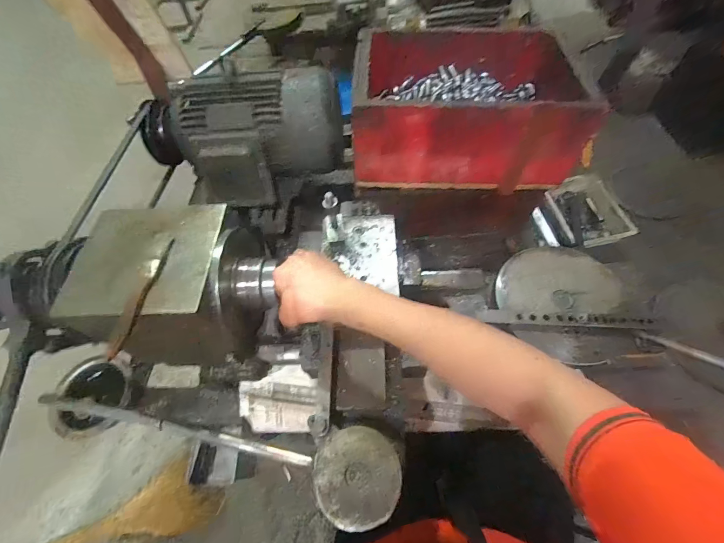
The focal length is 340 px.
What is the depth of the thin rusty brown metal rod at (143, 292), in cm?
38.7
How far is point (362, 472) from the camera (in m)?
0.388
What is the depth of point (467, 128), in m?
0.511
